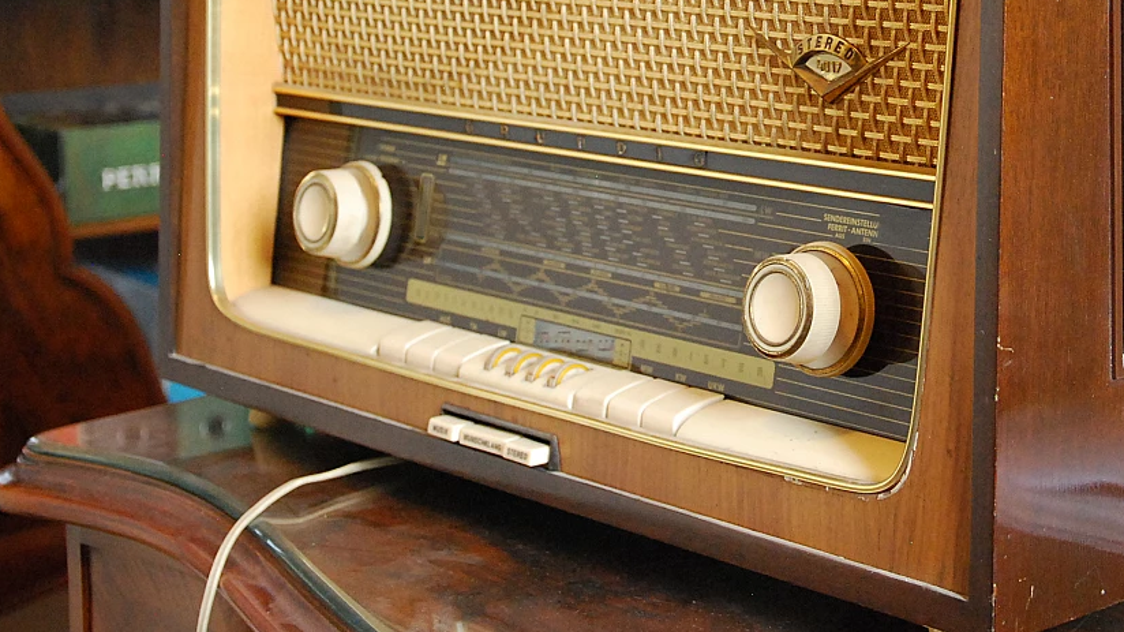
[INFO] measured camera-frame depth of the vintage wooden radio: 1.2 m
